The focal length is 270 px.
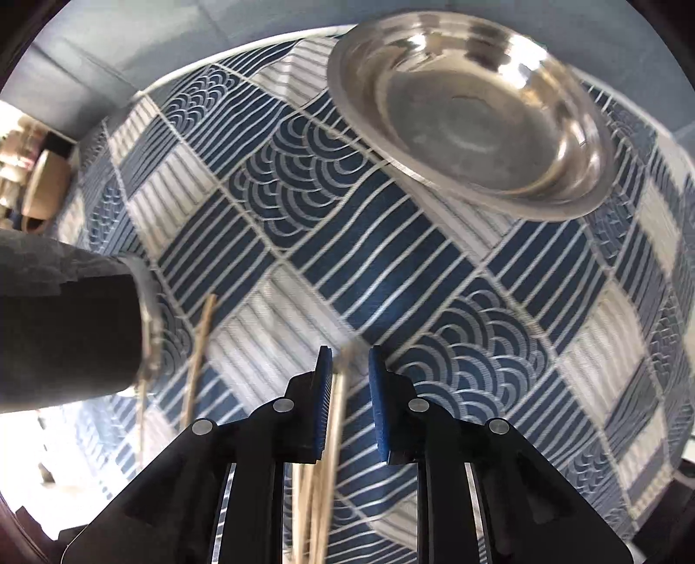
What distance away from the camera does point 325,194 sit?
0.139 m

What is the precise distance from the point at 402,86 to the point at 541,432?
22.8cm

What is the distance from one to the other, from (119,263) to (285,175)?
13.3 centimetres

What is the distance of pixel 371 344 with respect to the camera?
12.9 cm

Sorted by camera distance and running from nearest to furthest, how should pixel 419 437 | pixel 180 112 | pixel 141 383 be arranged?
pixel 419 437 < pixel 141 383 < pixel 180 112

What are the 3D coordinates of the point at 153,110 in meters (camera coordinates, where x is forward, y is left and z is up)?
(0.177, 0.203, 0.187)

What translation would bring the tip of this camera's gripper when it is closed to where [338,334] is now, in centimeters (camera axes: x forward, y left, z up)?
(0.2, 0.6, 1.4)

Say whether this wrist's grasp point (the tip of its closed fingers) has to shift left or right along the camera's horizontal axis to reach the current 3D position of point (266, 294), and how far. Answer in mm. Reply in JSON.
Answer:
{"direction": "left", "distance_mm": 44}

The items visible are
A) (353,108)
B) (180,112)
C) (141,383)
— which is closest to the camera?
(353,108)

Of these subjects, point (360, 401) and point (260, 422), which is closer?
point (260, 422)

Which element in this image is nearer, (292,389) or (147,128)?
(292,389)

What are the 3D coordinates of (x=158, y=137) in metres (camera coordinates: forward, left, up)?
(0.169, 0.171, 0.137)

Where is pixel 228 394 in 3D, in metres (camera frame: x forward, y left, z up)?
(0.137, 0.070, -0.062)

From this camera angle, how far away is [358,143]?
139 mm

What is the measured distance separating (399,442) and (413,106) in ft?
0.564

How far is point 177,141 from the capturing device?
0.164 meters

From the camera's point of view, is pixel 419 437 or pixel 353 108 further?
pixel 353 108

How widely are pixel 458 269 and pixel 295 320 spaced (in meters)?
0.087

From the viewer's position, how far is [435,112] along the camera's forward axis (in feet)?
0.436

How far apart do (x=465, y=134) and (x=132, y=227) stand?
0.826 feet

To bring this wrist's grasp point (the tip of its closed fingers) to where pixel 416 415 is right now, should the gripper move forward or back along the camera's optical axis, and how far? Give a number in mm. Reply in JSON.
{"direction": "back", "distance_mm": 55}

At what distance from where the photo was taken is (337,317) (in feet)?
0.435

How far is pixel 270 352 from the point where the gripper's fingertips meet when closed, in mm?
42

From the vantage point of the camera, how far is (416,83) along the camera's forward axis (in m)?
0.131

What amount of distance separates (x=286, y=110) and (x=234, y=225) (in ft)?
0.286

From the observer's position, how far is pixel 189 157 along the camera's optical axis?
15.9 centimetres

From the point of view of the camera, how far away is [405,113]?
134mm
